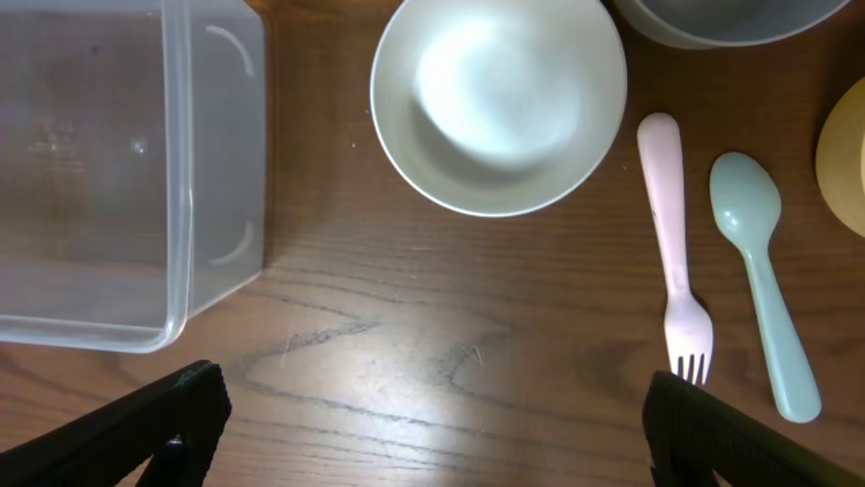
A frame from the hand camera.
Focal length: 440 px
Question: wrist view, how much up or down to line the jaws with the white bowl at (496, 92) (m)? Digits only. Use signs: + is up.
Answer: +0.045

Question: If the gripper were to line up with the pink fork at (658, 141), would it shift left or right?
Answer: right

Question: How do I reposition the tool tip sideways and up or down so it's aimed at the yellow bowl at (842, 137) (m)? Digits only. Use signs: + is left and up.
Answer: -0.199, +0.030

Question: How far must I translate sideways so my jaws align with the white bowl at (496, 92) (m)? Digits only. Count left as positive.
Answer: -0.037

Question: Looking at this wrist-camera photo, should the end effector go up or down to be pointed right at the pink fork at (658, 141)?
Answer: up

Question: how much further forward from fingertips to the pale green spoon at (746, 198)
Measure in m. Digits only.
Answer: 0.152

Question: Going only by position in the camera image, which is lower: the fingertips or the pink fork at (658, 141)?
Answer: The fingertips.

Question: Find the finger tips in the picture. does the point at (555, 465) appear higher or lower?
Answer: Lower.

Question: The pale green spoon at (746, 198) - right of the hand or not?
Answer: Yes.

